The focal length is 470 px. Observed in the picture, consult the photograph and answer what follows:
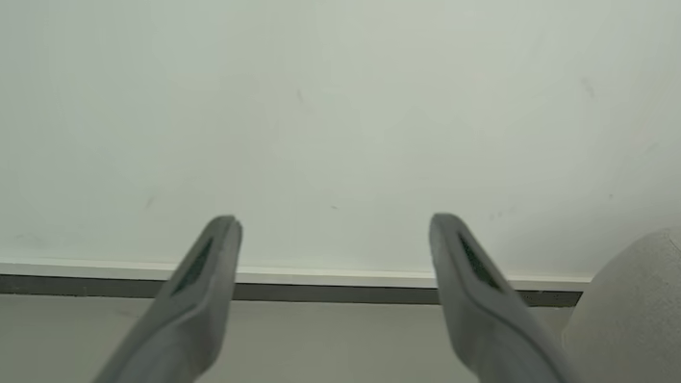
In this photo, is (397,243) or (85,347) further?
(397,243)

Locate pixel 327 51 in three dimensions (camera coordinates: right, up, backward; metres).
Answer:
(-0.017, 0.185, -0.620)

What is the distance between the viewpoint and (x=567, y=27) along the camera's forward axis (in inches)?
25.76

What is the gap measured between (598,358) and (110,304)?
28.19 inches

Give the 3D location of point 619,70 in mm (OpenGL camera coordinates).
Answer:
(414, 179, -700)

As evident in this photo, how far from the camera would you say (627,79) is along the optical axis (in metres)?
0.709

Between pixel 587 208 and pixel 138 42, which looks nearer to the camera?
pixel 138 42

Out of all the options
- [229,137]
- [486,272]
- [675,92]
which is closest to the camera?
[486,272]

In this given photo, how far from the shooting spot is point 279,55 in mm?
613

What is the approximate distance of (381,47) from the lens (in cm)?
62.9

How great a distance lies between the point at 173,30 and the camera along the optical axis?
1.892 ft

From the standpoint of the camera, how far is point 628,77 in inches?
27.85

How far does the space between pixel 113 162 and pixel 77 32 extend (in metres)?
0.178

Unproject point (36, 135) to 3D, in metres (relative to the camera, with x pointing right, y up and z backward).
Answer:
(-0.409, 0.076, -0.610)

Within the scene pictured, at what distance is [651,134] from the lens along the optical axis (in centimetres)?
76.6

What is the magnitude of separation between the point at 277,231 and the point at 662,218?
69.4cm

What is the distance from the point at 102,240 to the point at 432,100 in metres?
0.540

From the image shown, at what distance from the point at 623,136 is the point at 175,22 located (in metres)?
0.695

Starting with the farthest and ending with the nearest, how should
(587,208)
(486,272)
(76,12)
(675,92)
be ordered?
1. (587,208)
2. (675,92)
3. (76,12)
4. (486,272)

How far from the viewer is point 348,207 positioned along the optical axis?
2.452ft

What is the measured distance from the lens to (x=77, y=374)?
62.6 centimetres

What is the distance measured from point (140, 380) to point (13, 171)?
27.89 inches
